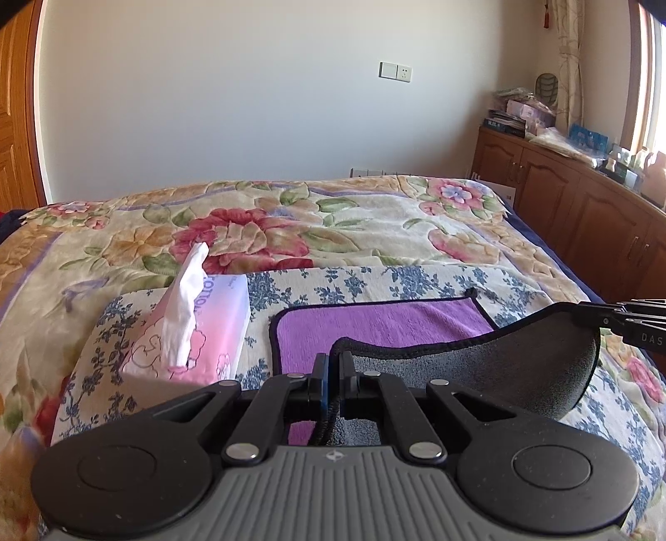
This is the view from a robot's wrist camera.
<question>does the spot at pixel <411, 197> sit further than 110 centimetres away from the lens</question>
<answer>no</answer>
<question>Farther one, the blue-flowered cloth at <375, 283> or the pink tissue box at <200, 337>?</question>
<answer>the blue-flowered cloth</answer>
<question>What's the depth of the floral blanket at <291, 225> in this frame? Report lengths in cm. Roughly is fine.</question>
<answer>62 centimetres</answer>
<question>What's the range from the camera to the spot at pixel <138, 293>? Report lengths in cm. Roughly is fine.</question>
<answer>38 centimetres</answer>
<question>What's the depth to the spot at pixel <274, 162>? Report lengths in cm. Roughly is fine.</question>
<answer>144 centimetres</answer>
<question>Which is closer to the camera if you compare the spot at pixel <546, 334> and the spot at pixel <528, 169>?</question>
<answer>the spot at pixel <546, 334></answer>
